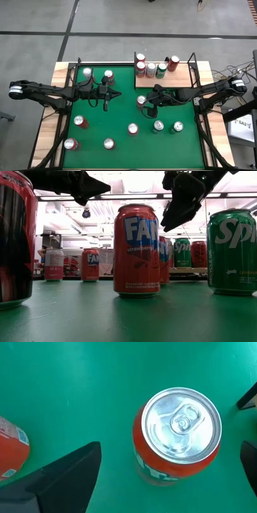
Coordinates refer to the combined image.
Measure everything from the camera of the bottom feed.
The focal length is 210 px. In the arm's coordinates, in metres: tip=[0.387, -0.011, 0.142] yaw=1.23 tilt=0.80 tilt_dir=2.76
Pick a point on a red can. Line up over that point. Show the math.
Red can: at (175, 433)
Where the gripper would land: (172, 460)
Gap right in the picture: about 0.003 m
Gap up in the picture: about 0.018 m
Picture right, in the arm's axes = (cos(yaw), sin(yaw)) = (cos(1.23), sin(1.23)) = (0.334, 0.942)
Picture up, in the arm's axes = (-sin(yaw), cos(yaw)) = (-0.942, 0.334)
Move = gap right * picture right + gap up * picture up = 0.003 * (0.334, 0.942) + 0.018 * (-0.942, 0.334) = (-0.016, 0.009) m
New position = tip + move = (0.387, -0.011) + (-0.016, 0.009) = (0.371, -0.002) m
Length of the move = sqrt((-0.016)^2 + 0.009^2) = 0.018 m
Lined up to begin with (within 0.02 m)? 0.018 < 0.02, so yes
